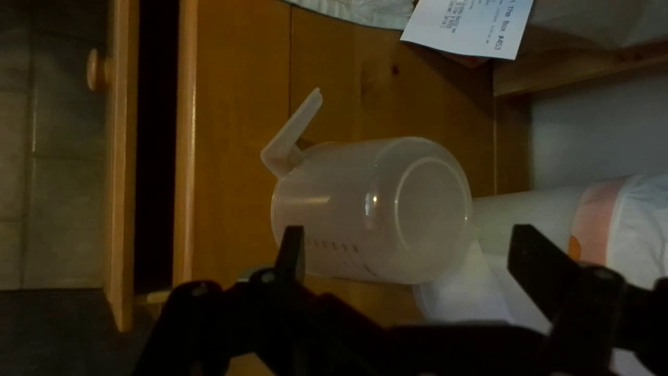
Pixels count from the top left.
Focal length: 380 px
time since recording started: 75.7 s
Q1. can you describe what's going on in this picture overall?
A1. a translucent plastic jug with a handle is tipped over on a wooden surface, with the dark gripper's fingers close to it. there's a drawer pulled open on the left with tiled floor beyond it, and a printed slip of paper near the top. some whitish items, one with a pink and orange label, sit on the right.

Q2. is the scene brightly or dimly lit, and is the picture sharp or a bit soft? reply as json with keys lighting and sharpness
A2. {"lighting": "dim", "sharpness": "a bit soft"}

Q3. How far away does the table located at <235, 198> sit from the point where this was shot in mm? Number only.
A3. 308

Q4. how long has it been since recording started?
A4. 75.7 seconds

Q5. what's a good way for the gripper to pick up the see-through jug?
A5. grip it gently by the handle so the thin plastic doesn't get squashed.

